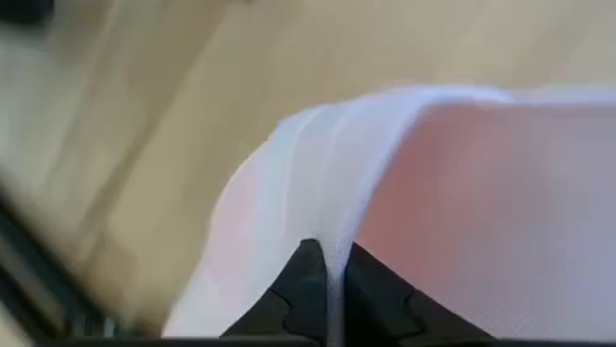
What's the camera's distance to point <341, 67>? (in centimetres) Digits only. 24.8
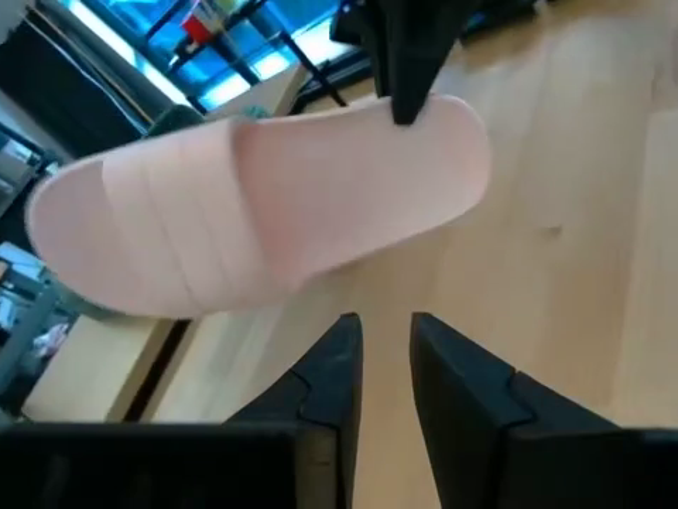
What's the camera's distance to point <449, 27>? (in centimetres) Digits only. 24.5
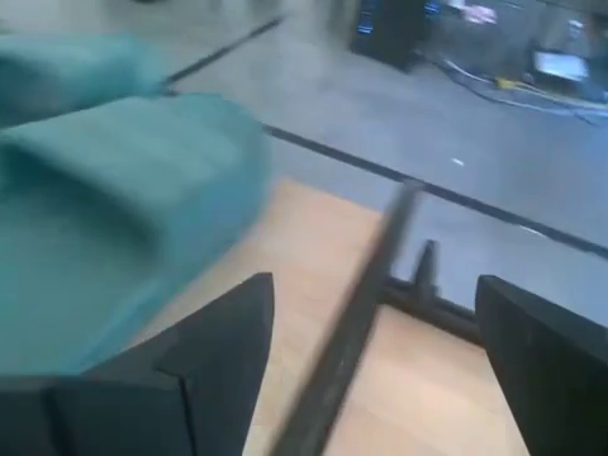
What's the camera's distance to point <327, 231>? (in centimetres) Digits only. 44.5
